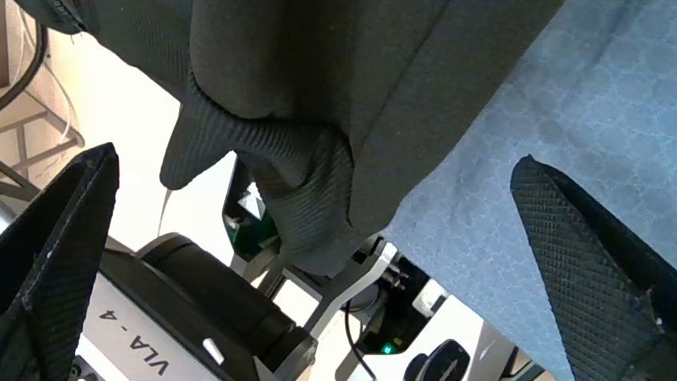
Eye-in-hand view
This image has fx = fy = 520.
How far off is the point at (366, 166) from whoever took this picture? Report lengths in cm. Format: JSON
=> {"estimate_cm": 16.6}
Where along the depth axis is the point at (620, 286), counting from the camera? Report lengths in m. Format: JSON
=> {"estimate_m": 0.084}
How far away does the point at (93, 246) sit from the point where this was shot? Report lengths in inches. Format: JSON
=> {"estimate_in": 3.7}
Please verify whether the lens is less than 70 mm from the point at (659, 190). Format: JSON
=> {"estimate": false}
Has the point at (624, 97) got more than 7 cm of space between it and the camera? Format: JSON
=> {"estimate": true}
